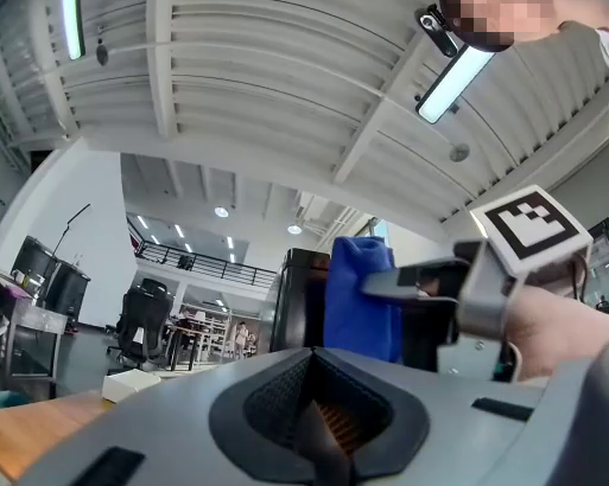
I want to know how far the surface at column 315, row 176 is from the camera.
Approx. 1.95 m
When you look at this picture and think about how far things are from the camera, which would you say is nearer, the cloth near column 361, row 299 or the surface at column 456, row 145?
The cloth near column 361, row 299
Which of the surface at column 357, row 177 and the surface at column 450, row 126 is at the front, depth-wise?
The surface at column 450, row 126
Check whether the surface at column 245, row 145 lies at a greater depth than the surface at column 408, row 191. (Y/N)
N
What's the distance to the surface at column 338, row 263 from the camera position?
Approx. 0.20 m
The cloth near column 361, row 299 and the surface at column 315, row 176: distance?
Approx. 1.96 m
